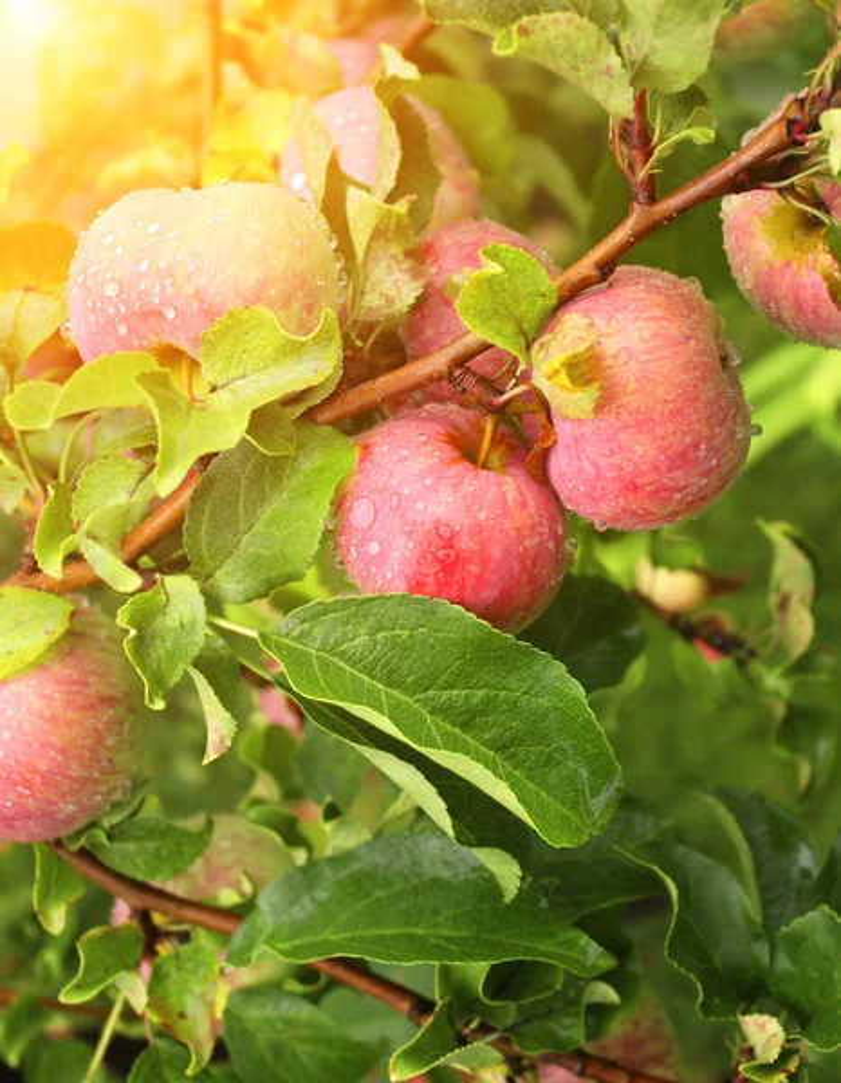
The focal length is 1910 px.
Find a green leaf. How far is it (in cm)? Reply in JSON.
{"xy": [396, 916], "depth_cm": 57.5}
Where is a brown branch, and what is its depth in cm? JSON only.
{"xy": [582, 268], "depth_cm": 50.3}
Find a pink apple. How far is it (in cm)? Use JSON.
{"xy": [197, 266], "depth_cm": 49.8}
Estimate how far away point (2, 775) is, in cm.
56.1
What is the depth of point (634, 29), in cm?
47.7
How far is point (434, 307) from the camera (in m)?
0.55
